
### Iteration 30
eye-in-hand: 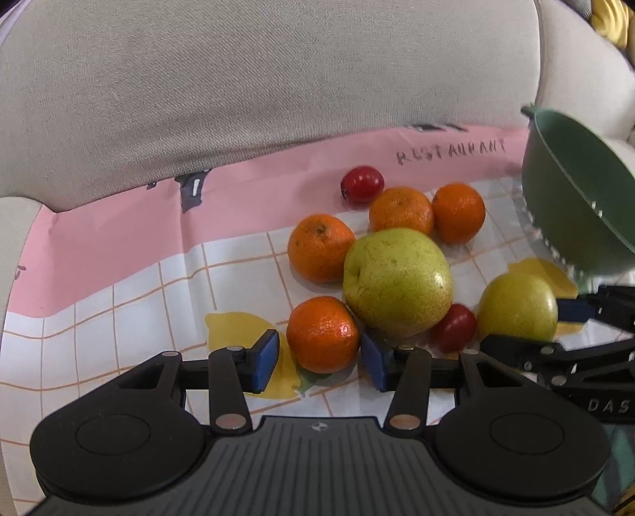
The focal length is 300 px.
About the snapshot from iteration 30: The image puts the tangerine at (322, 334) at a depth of 6 in.

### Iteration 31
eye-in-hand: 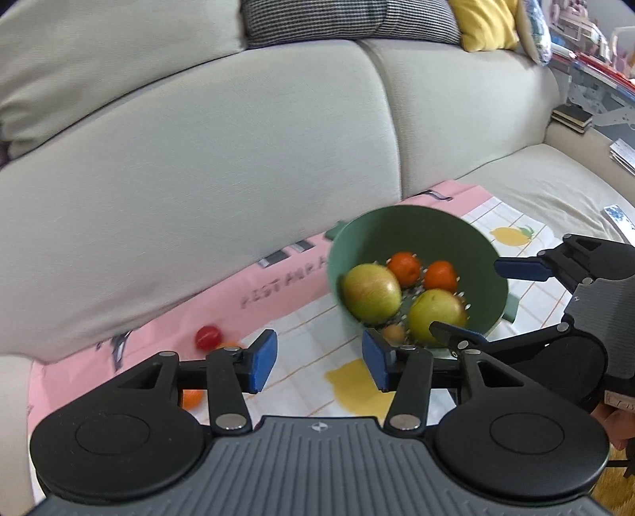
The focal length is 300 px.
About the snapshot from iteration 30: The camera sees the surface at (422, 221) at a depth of 7 in.
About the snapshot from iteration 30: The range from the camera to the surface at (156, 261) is 8 in.
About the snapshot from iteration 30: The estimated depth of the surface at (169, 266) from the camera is 8 in.
